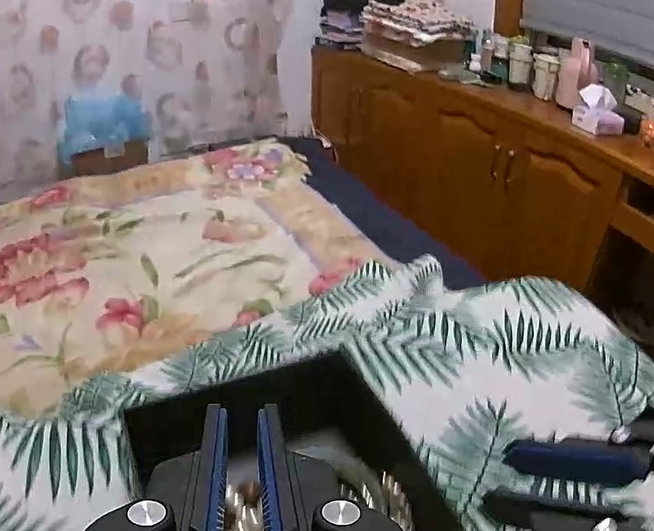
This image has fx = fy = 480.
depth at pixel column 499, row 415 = 0.307 meters.
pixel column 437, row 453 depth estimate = 0.279 meters.
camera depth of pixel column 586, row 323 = 0.400 meters.
